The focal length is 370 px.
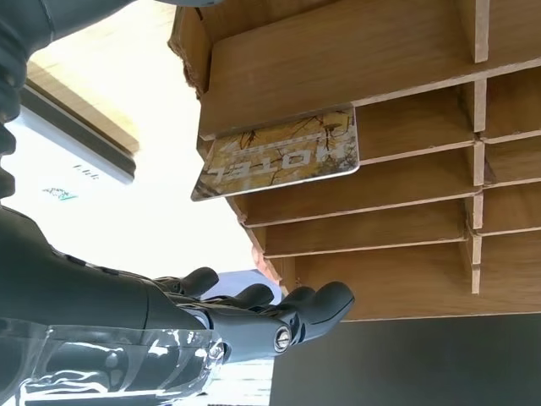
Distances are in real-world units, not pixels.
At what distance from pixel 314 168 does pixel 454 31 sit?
61mm

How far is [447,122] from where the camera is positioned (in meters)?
0.121

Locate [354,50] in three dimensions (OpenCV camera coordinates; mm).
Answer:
(27, -50, 120)

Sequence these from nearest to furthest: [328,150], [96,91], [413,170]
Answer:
1. [328,150]
2. [413,170]
3. [96,91]

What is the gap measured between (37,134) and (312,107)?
0.175 metres

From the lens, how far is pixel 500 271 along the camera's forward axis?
7.11 inches

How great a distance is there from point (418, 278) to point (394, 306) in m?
0.020

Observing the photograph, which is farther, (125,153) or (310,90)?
(125,153)

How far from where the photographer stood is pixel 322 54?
0.406ft

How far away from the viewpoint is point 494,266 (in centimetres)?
18.2

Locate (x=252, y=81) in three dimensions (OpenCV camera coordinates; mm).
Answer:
(-7, -43, 130)

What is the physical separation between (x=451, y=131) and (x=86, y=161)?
215 millimetres

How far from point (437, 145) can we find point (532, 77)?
0.037m

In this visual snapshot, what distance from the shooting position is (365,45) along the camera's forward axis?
11.9 centimetres

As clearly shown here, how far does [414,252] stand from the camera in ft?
0.651

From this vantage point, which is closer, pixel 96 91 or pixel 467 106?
pixel 467 106

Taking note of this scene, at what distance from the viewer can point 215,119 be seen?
0.129 meters

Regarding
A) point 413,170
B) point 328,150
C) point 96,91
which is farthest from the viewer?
point 96,91

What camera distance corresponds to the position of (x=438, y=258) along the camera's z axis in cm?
19.3

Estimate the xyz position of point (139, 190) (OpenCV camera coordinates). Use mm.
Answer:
(-122, -11, 337)

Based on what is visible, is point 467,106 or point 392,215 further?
point 392,215

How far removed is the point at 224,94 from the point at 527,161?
0.359 feet

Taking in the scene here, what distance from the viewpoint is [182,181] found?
1.055 ft
